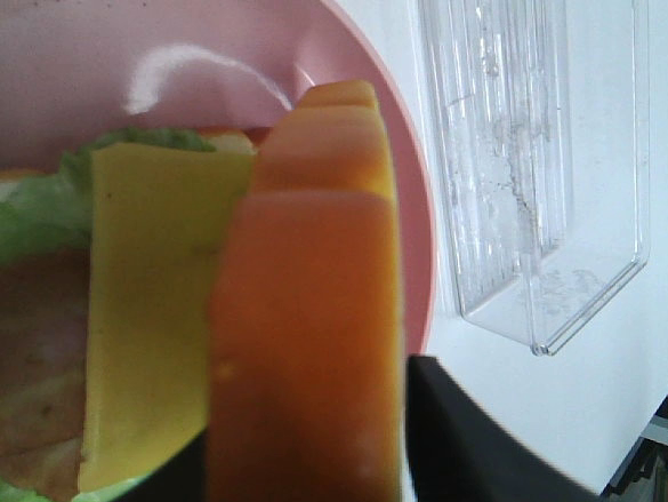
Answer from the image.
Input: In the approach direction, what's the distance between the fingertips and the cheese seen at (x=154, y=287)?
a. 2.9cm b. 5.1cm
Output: a
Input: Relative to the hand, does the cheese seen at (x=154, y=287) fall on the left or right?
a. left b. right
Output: a
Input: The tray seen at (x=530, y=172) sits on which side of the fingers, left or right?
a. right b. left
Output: a
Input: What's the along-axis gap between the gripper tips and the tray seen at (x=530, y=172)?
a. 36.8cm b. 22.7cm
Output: b
